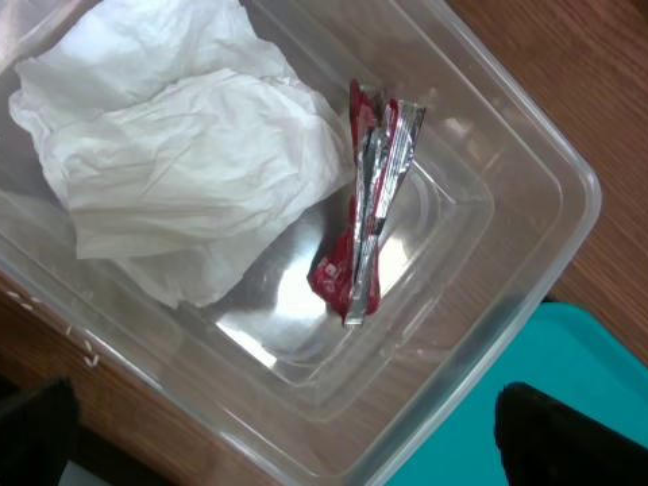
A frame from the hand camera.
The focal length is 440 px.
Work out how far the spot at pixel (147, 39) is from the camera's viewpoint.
22.9cm
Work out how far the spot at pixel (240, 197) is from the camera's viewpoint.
22.5cm
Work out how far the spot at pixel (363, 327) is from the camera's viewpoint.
28.6cm
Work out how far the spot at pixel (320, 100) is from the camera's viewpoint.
24.6cm
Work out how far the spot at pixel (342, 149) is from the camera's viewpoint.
24.9cm
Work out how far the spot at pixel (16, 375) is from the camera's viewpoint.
24.0cm
